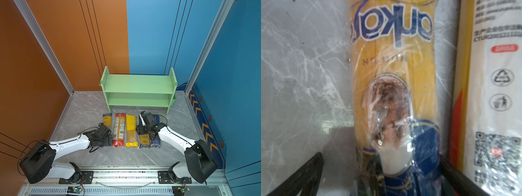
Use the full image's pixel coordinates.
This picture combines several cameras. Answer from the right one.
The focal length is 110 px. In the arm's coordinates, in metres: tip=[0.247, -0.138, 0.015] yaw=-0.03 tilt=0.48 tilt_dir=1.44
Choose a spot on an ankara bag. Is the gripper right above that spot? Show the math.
Ankara bag: pixel (392, 67)
Where the gripper would land: (376, 159)
Error right in the image ≈ 0.008 m
Error up in the image ≈ 0.066 m
Image right, in the arm's axes = (cos(yaw), sin(yaw)) = (cos(-0.03), sin(-0.03)) = (1.000, -0.030)
Image up, in the arm's axes = (-sin(yaw), cos(yaw)) = (0.030, 1.000)
Move = error right * image right + error up * image up = 0.008 * (1.000, -0.030) + 0.066 * (0.030, 1.000) = (0.010, 0.066) m
Target = tip + move = (0.247, -0.138) + (0.010, 0.066) = (0.257, -0.072) m
Length of the move = sqrt(0.010^2 + 0.066^2) = 0.067 m
Lined up (within 0.02 m)? 0.067 >= 0.02, so no
